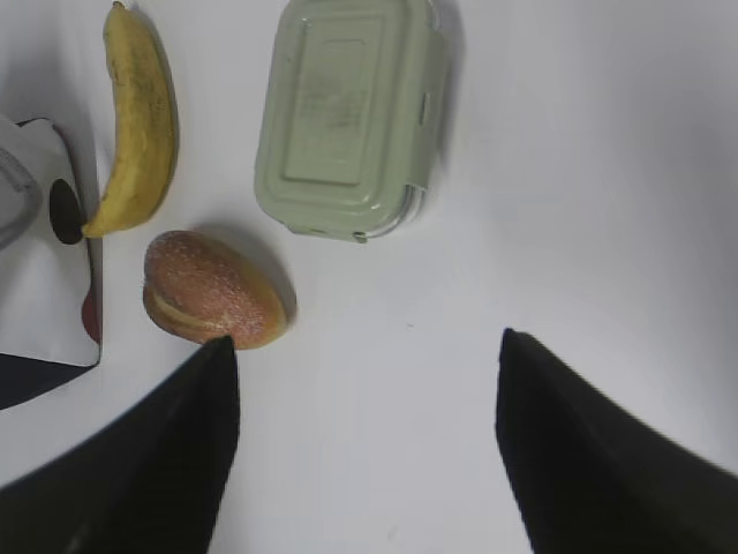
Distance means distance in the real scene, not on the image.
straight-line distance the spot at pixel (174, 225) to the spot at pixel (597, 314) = 31.7 centimeters.
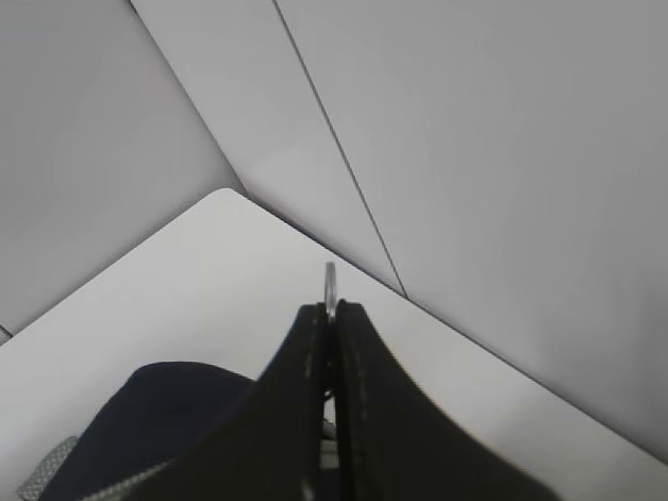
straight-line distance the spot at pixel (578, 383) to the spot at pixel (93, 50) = 63.3 centimeters.
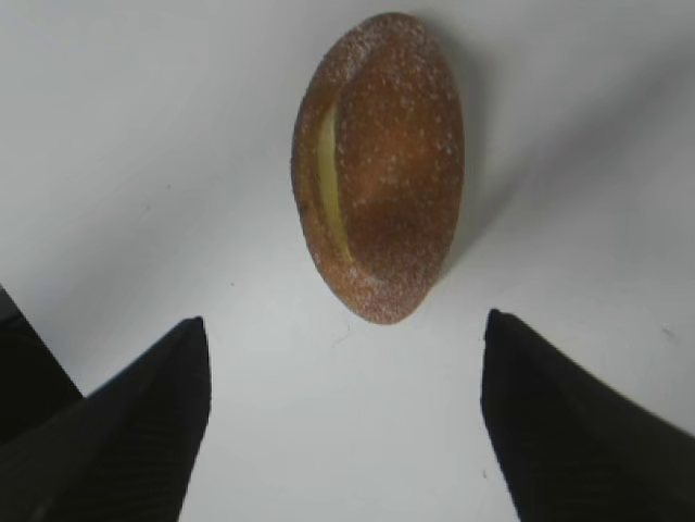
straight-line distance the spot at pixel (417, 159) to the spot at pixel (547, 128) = 8.4 centimeters.
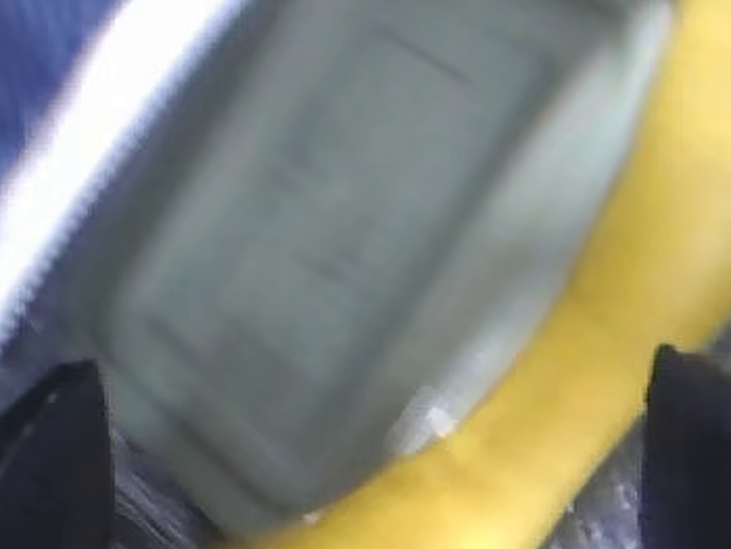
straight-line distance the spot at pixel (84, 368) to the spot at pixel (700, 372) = 6.7 centimeters.
